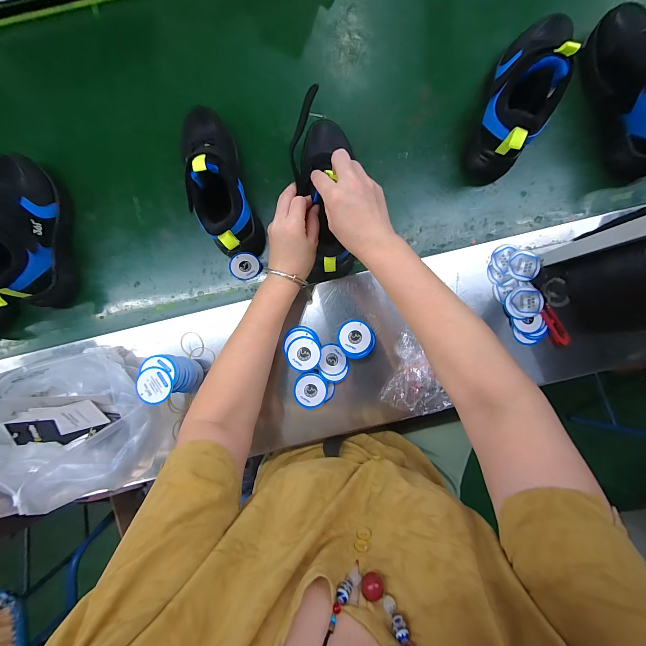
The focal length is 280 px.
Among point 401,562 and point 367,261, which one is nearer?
point 401,562

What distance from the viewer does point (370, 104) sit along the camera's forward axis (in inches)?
18.87

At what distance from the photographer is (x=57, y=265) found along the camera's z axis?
0.44 m

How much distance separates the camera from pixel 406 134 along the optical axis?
0.48 metres

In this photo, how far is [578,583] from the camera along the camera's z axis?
16.7cm

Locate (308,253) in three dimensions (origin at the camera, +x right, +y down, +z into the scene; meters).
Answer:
(-0.020, -0.091, 0.367)

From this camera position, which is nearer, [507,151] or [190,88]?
[507,151]

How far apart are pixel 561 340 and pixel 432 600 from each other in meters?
0.40

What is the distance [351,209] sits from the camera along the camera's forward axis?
0.32 metres

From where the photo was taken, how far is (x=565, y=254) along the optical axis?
407 millimetres

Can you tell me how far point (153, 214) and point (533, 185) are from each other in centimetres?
65.3

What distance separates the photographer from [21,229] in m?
0.40

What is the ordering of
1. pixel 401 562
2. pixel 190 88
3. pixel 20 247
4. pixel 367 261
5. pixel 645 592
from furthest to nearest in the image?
1. pixel 190 88
2. pixel 20 247
3. pixel 367 261
4. pixel 401 562
5. pixel 645 592

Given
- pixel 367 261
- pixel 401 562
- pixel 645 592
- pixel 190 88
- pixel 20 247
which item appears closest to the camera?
pixel 645 592

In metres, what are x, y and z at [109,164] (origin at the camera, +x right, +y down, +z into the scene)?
(-0.364, -0.270, 0.479)

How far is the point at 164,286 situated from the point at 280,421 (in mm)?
350

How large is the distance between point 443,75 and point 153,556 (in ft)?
2.36

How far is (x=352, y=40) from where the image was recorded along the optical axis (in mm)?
479

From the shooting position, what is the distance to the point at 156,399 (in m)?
0.37

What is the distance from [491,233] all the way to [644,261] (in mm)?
184

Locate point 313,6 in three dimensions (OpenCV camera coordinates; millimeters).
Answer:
(-17, -538, 478)

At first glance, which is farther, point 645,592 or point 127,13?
point 127,13

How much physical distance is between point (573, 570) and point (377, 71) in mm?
660
